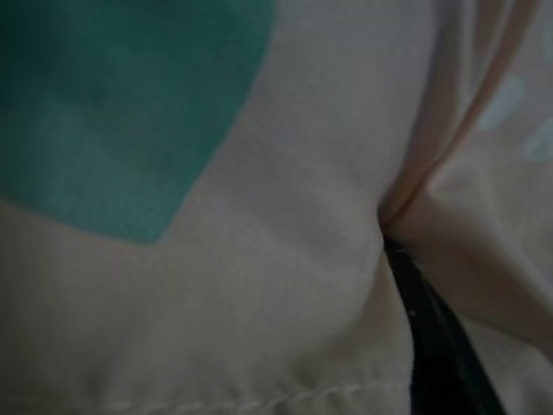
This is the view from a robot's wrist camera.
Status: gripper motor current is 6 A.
Operator: Estimate the camera's range to pixel [31, 100].
Robot: Roughly 5.4cm
Operator: Depth estimate for the cloth at [260, 285], please.
Robot: Roughly 6.3cm
Operator: I want to know how far pixel [78, 363] is from the camera.
Robot: Roughly 6.0cm
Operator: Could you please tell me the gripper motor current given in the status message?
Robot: 6 A
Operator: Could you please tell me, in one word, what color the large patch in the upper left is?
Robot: Teal
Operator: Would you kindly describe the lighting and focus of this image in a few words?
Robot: Dim and somewhat blurry
Operator: does pixel [19, 259] exceed 3cm in distance from the camera
(Y/N)
Robot: Y
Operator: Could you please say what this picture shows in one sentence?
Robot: It is a close-up of pale, creased fabric with a teal patch at the upper left, a stitched line along the bottom, and a dark object at the lower right.
